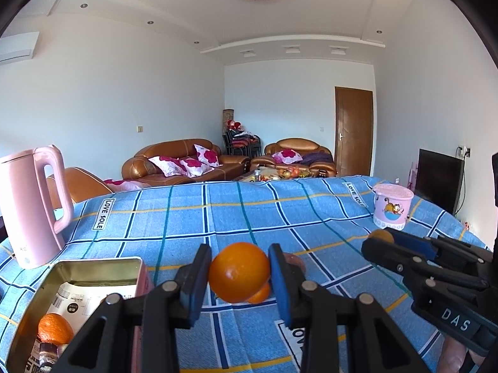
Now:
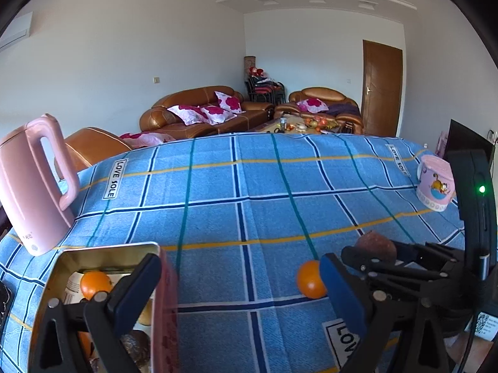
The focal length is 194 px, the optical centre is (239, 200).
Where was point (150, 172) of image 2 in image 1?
[134, 211]
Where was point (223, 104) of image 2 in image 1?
[201, 158]
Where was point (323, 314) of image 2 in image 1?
[275, 314]
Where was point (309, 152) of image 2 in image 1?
[268, 196]
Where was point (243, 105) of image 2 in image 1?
[221, 158]
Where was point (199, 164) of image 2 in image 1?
[175, 207]
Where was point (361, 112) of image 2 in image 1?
[334, 159]
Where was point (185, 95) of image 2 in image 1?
[166, 146]
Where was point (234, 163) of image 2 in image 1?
[204, 206]
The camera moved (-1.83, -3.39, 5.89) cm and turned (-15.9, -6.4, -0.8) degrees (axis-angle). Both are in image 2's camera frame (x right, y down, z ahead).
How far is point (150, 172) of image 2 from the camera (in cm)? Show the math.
In image 1: (134, 211)
Lens distortion: too large to triangulate
Depth by eye ≈ 32.4 cm
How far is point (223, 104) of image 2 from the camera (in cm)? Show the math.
In image 1: (201, 158)
Lens distortion: too large to triangulate
Depth by eye ≈ 267.8 cm
